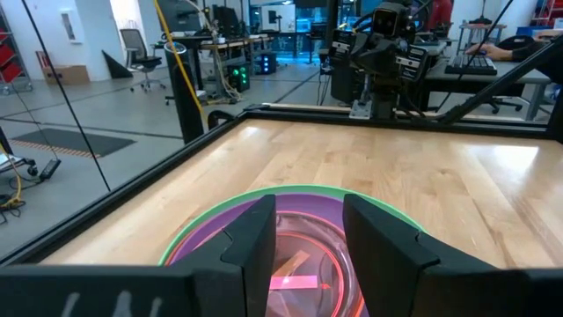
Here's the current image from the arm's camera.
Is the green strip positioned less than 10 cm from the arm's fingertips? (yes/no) no
